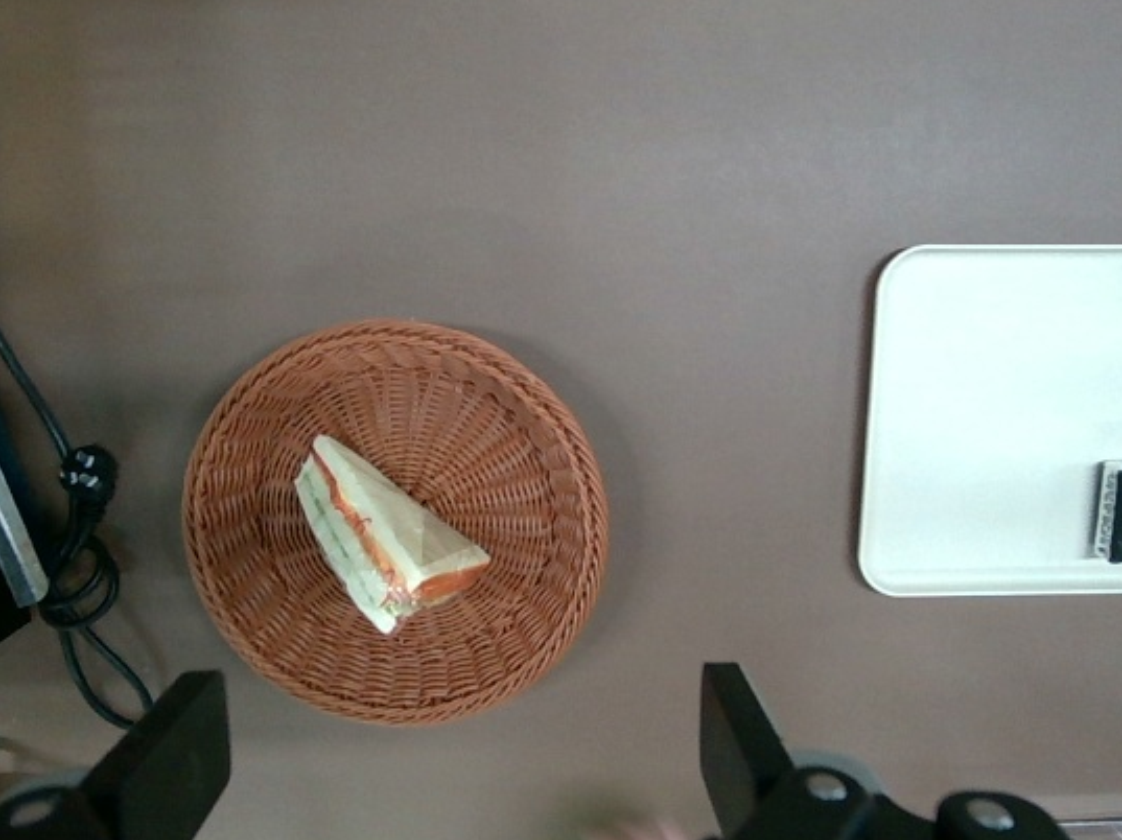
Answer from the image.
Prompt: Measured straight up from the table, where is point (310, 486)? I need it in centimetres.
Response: around 3.3 centimeters

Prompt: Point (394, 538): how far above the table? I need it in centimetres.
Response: around 9.7 centimeters

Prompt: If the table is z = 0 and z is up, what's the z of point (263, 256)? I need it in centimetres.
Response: around 0.0 centimeters

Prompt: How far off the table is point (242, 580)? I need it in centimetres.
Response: around 3.6 centimeters

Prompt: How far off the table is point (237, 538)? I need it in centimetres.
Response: around 3.0 centimeters

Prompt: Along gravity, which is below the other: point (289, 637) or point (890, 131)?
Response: point (890, 131)

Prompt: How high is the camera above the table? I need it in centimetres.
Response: around 59.1 centimeters

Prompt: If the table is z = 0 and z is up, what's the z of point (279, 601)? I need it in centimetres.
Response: around 2.4 centimeters

